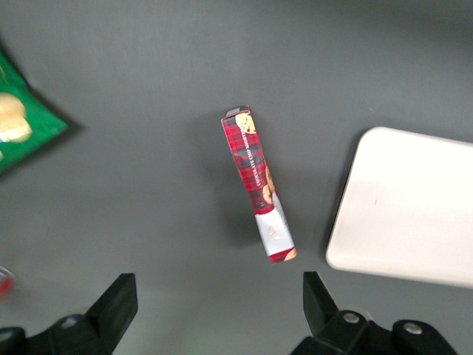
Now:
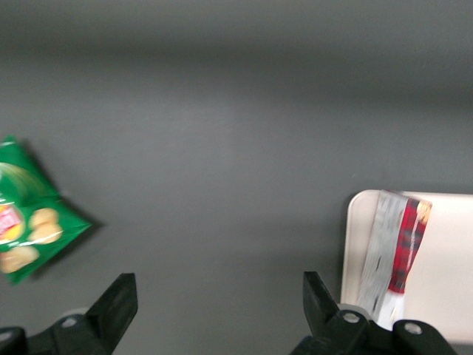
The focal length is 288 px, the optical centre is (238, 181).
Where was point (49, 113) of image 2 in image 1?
out of view
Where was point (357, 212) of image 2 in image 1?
[365, 148]
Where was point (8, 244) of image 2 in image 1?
out of view
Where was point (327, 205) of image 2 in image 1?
[336, 138]
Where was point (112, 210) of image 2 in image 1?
[95, 112]
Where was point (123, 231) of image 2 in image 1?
[107, 139]
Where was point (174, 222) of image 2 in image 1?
[168, 136]
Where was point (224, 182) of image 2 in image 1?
[230, 96]
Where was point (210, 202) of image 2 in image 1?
[211, 117]
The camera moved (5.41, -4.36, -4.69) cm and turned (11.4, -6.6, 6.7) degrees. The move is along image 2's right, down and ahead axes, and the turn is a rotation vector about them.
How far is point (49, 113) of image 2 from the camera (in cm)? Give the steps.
Match in image 1: out of view, so can't triangulate
Estimated depth ≈ 49.2 cm
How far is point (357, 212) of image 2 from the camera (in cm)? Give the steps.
Match in image 1: (365, 148)
Lens distortion: small
Without the rotation = (365, 148) rotated by (-11.4, 6.6, -6.7) degrees = (404, 188)
Parallax in x = 404 − 357 = 47 px
Pixels from centre = 404 − 238 = 166 px
Depth = (focal length × move right − pixels from centre × move ahead) ÷ parallax = (288 × 5.41 − 166 × (-4.69)) ÷ 47 = (1558.08 − (-778.54)) ÷ 47 = 2336.62 ÷ 47 = 49.7 cm
